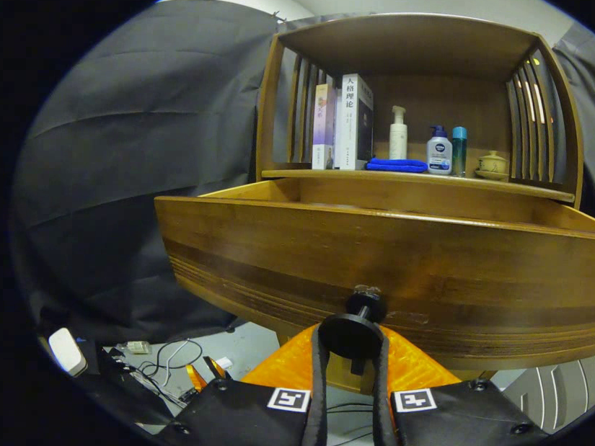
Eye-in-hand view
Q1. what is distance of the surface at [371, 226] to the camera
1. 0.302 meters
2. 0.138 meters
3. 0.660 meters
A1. 2.

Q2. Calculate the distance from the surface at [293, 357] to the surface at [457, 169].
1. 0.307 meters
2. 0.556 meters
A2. 2.

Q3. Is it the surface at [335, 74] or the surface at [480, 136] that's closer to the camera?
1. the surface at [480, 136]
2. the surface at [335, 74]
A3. 1.

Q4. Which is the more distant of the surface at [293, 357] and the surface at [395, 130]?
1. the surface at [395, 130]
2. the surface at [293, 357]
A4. 1.

